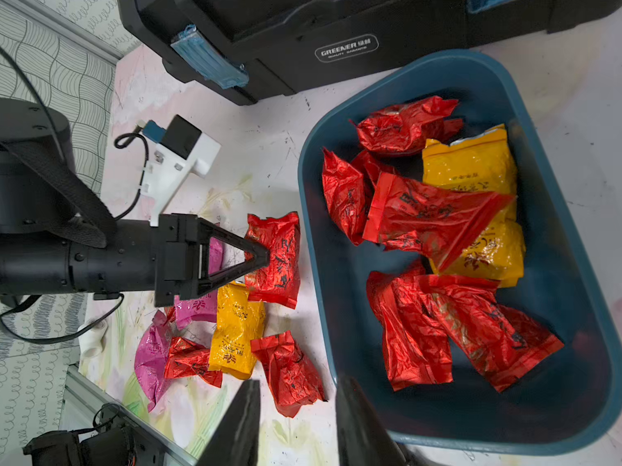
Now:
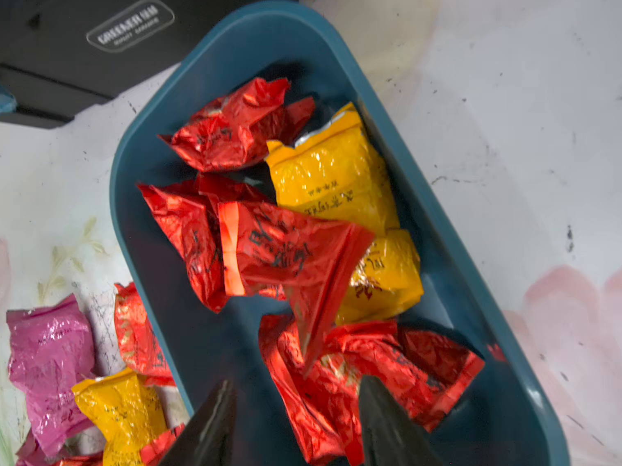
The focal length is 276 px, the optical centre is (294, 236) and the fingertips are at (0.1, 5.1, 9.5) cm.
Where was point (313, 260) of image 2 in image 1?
[459, 210]
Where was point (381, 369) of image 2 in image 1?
[473, 321]
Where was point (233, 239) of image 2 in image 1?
[382, 199]
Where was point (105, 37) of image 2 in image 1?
[326, 53]
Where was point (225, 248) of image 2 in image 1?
[373, 204]
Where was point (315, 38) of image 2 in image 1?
[490, 77]
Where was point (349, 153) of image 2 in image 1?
[493, 157]
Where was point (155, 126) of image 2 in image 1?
[346, 113]
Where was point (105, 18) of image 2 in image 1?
[335, 41]
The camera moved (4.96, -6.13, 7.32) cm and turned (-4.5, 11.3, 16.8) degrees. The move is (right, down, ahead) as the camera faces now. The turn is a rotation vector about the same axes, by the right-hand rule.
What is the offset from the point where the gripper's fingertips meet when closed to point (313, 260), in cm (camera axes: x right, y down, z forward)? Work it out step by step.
In image 1: (459, 210)
Lens distortion: small
With the camera's turn undone = (459, 210) rotated by (4.5, -11.3, -16.8) degrees = (379, 155)
Disparity in y = 155 - 260 = -105 px
Pixels from centre = 155 - 236 = -81 px
Depth = (focal length * move down - pixels from centre * move ahead) / disparity = (276 * (-6.13) - (-81) * 7.32) / (-105) = (-1691.88 - (-592.92)) / (-105) = -1098.96 / (-105) = 10.5 cm
Right of the camera = (x - centre x) * depth / focal length = (313 - 294) * 10.5 / 276 = 0.7 cm
Down from the camera = (y - centre y) * depth / focal length = (260 - 236) * 10.5 / 276 = 0.9 cm
Offset = (right, down, depth) - fingertips = (0.7, 0.9, 10.5) - (0.1, 5.1, 9.5) = (0.6, -4.2, 1.0) cm
Between the fingers? no
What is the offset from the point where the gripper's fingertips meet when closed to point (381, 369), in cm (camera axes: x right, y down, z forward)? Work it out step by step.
In image 1: (473, 321)
Lens distortion: small
With the camera's turn undone = (473, 321) rotated by (4.5, -11.3, -16.8) degrees = (414, 249)
Disparity in y = 249 - 369 = -120 px
Pixels from centre = 249 - 236 = 13 px
Depth = (focal length * move down - pixels from centre * move ahead) / disparity = (276 * (-6.13) - 13 * 7.32) / (-120) = (-1691.88 - 95.16) / (-120) = -1787.04 / (-120) = 14.9 cm
Right of the camera ≈ 4.7 cm
Down from the camera ≈ 6.7 cm
Offset = (right, down, depth) - fingertips = (4.7, 6.7, 14.9) - (0.1, 5.1, 9.5) = (4.6, 1.6, 5.4) cm
Between the fingers? no
